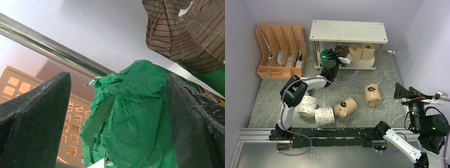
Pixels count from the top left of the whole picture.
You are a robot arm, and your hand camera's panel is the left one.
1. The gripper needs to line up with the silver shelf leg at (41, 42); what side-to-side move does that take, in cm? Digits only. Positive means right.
-11.6
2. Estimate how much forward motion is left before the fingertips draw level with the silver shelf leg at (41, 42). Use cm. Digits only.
13.1
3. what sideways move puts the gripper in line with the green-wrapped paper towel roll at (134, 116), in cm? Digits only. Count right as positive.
0.3
